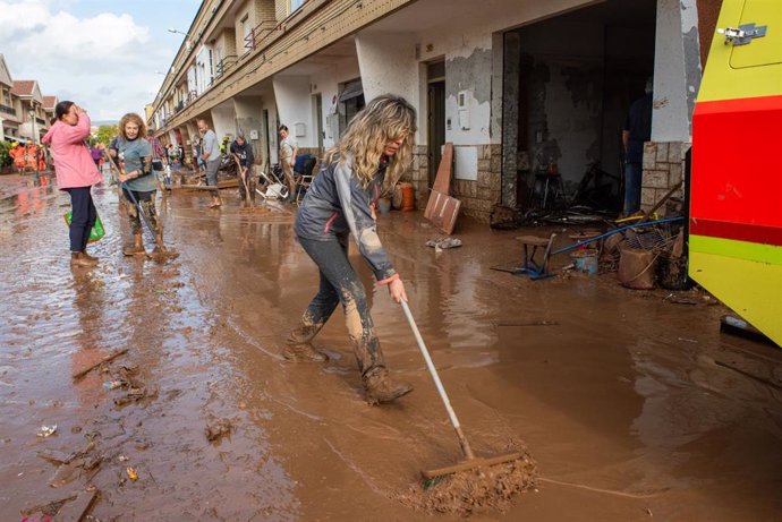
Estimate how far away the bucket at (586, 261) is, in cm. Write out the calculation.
Opposite edges: (572, 261), (598, 261)
Actual size ~ 27.2 cm
Size in pixels = 598 - 572 = 26 px
Focal length ~ 640 px
Depth = focal length * actual size / size in pixels = 640 * 27.2 / 26 = 669.5 cm
